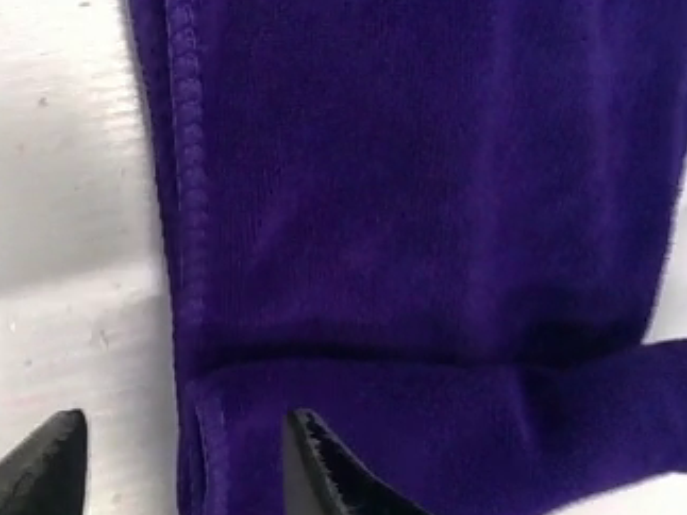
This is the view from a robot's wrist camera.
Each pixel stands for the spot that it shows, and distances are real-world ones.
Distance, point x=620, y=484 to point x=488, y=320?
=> Roughly 5.1 centimetres.
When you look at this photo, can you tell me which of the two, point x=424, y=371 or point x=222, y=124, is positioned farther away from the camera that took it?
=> Point x=424, y=371.
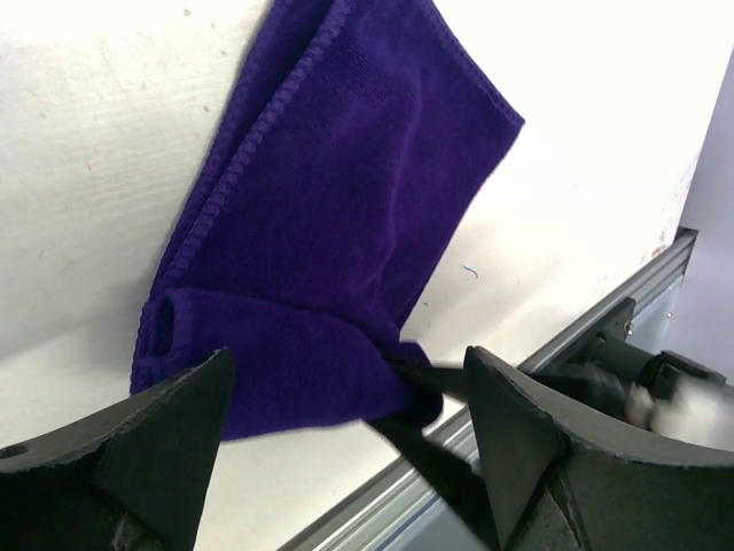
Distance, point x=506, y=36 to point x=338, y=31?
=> Roughly 12.2 centimetres.
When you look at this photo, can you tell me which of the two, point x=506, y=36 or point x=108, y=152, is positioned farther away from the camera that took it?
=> Point x=506, y=36.
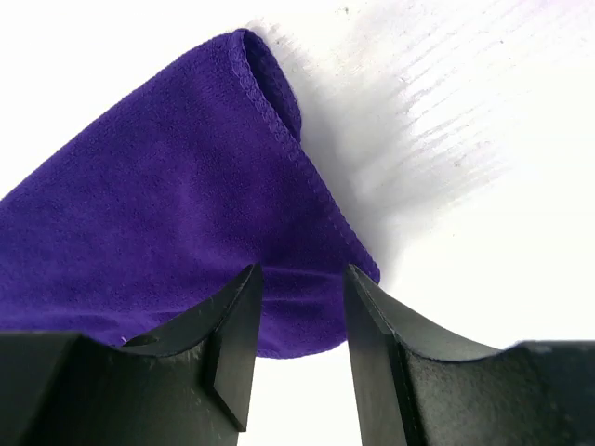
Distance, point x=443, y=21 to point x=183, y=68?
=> Roughly 9.1 centimetres.
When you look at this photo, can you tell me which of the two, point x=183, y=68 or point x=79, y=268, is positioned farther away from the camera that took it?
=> Point x=79, y=268.
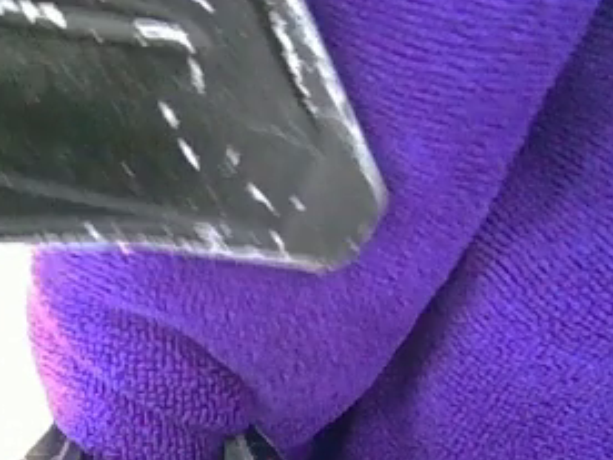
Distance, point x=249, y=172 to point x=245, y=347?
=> Roughly 3.1 centimetres.
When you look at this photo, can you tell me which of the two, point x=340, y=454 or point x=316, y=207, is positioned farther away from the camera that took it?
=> Point x=340, y=454.
